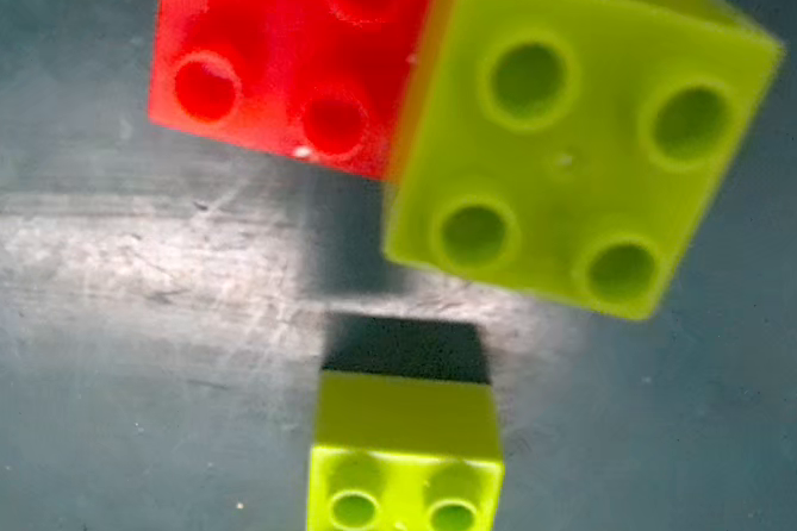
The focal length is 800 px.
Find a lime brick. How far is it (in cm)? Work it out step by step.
Position in the image: (591, 77)
Opposite edges: (412, 86), (725, 170)
Span in pixels = sqrt((725 - 412)^2 + (170 - 86)^2) = 324 px
True span ≈ 3.1 cm
Distance = focal length * true span / span in pixels = 800 * 3.1 / 324 = 7.7 cm
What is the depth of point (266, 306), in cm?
13.8
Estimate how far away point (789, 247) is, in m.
0.125
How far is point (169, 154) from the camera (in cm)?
12.5
